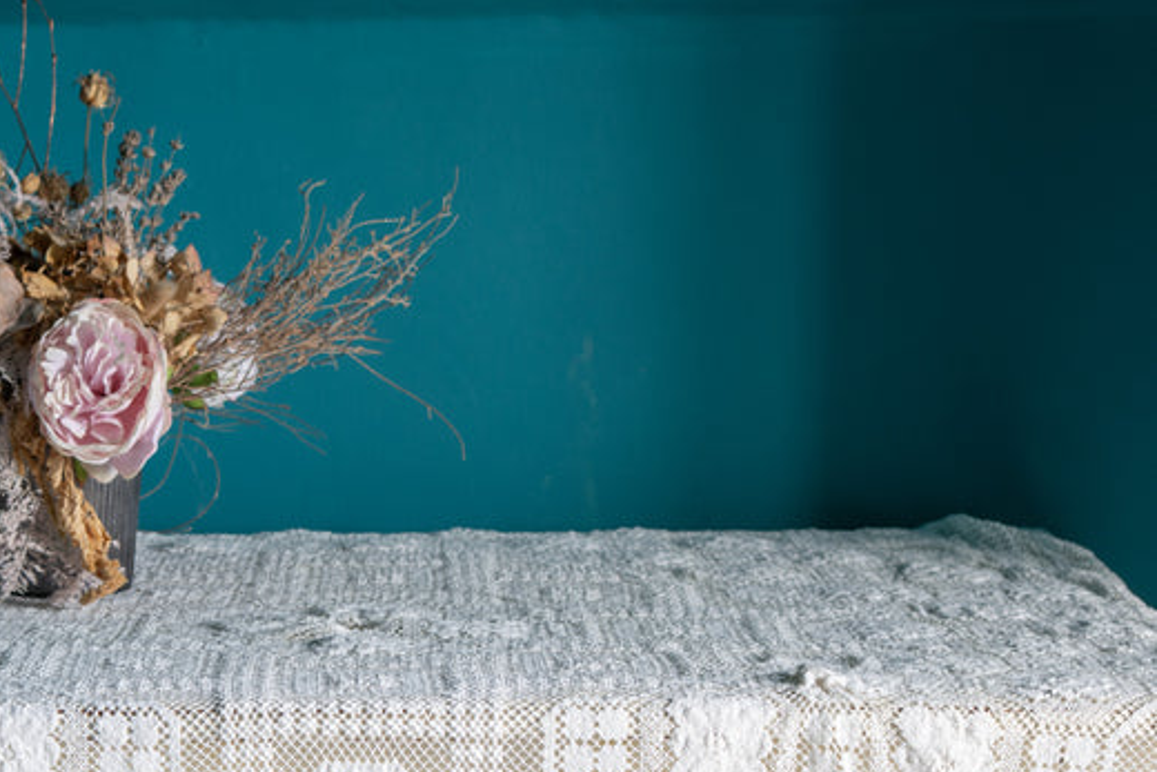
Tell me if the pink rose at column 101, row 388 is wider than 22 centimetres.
nope

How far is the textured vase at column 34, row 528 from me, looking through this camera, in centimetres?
183.0 centimetres

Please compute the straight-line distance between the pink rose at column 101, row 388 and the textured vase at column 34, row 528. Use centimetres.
13.3 centimetres

